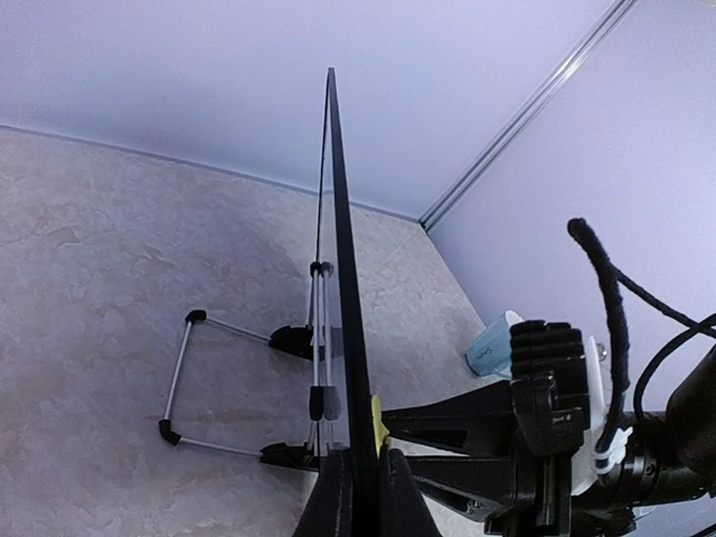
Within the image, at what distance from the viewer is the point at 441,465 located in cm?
16.8

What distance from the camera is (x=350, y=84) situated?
637mm

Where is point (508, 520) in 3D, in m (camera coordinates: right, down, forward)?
(0.073, 0.123, 0.157)

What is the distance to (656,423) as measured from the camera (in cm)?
15.4

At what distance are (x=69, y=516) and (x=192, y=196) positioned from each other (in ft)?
1.477

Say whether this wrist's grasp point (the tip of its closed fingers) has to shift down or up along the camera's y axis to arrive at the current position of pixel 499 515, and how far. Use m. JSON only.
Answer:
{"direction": "down", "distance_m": 0.069}

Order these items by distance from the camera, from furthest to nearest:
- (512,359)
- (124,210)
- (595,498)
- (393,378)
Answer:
(393,378) > (124,210) > (595,498) > (512,359)

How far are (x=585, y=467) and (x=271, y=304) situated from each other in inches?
16.50

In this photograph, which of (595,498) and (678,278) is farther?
(678,278)

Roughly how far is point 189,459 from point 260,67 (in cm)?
53.9

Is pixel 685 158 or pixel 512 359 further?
pixel 685 158

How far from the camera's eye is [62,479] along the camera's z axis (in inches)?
8.49

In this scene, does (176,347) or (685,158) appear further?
(685,158)

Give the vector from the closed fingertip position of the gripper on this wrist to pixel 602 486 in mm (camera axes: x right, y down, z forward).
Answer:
(120, 58, 56)

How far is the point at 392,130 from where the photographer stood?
757mm

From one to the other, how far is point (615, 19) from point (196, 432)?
111.6 centimetres

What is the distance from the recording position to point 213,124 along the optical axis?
589mm

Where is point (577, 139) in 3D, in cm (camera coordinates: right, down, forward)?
(49.3, -29.3, 76.6)

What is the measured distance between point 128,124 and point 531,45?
2.607 ft

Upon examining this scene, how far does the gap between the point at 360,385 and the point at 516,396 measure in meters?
0.052

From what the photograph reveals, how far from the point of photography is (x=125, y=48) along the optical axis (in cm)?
42.3

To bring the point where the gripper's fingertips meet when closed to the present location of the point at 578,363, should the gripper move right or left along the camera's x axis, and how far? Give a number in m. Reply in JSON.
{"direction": "right", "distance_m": 0.071}

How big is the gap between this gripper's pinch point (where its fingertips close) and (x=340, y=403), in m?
0.021

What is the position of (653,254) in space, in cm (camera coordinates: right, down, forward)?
(58.1, -2.9, 62.9)

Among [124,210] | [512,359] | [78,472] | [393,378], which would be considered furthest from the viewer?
[393,378]

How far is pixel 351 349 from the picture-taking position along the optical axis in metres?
0.103

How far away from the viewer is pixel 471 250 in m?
0.962
